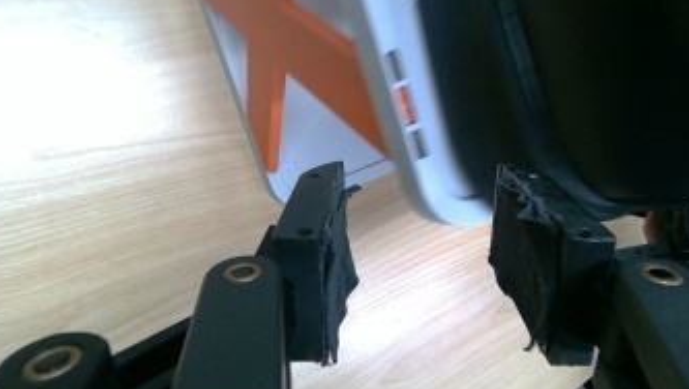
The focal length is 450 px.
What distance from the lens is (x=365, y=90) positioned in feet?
0.52

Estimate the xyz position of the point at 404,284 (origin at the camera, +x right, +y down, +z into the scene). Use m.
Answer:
(0.048, 0.071, 0.354)

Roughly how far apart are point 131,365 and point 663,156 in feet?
0.41

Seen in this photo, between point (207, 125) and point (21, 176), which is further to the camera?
point (207, 125)

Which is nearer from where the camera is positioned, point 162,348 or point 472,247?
point 162,348

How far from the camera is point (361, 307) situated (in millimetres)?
338

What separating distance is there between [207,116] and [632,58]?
0.787ft

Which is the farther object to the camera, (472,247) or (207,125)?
(472,247)

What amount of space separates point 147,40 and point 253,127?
78 millimetres

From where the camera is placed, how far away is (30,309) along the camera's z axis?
0.825 ft

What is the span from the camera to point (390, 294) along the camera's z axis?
0.35 metres

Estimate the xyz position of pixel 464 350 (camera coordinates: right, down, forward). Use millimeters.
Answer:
(105, 136, 383)

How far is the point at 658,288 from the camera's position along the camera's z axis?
6.4cm

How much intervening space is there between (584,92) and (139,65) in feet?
0.80

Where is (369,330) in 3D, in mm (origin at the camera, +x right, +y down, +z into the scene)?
(20, 103, 341)

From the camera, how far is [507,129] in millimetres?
135

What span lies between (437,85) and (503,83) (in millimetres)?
25

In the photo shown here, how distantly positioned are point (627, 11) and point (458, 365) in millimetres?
340

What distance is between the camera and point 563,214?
8.0 centimetres

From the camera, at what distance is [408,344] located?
357mm

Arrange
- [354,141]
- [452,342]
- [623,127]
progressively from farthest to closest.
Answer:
[452,342], [354,141], [623,127]

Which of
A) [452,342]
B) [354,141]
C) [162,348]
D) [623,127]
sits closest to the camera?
[162,348]

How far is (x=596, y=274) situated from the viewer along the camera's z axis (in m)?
0.07
